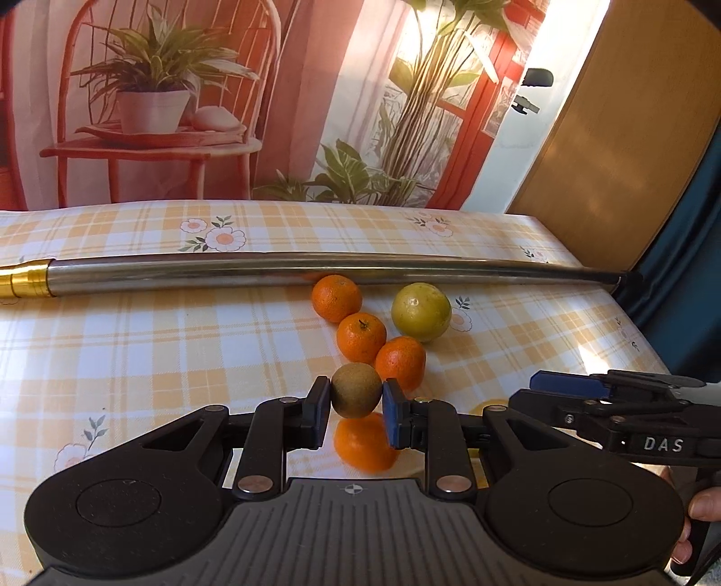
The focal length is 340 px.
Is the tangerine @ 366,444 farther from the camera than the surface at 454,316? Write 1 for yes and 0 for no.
0
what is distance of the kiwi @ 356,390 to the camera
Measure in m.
0.134
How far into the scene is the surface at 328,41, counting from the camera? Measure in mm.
449
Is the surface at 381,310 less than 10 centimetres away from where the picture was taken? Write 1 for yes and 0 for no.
0
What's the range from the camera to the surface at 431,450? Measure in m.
0.074
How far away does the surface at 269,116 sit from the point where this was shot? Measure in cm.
53.7
